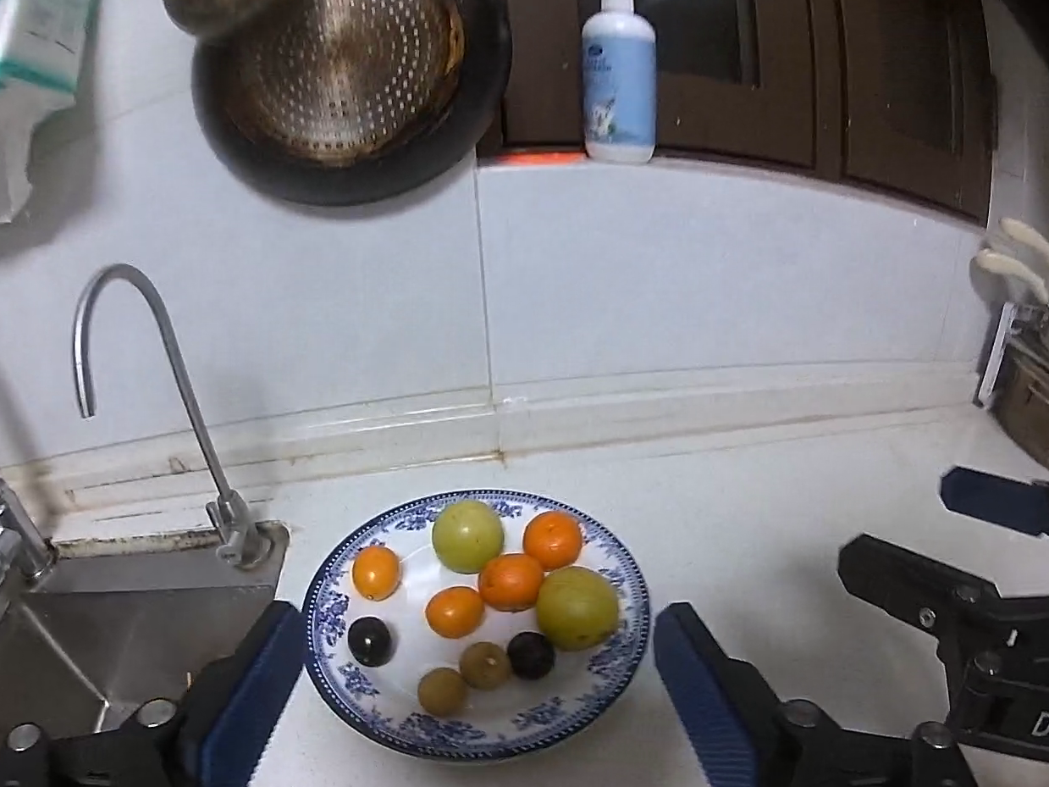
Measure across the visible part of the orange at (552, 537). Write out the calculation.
True size: about 4.0 cm
Edges: (531, 519), (577, 558)
Size in pixels = sqrt((577 - 531)^2 + (558 - 519)^2) = 60 px
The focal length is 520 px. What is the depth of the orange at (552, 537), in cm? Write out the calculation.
Distance from the camera = focal length * true size / size in pixels = 520 * 4.0 / 60 = 34.7 cm
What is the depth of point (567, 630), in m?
0.272
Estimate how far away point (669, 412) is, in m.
0.463
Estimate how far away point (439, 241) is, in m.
0.371
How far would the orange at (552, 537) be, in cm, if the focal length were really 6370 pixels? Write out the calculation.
Distance from the camera = focal length * true size / size in pixels = 6370 * 4.0 / 60 = 424.7 cm
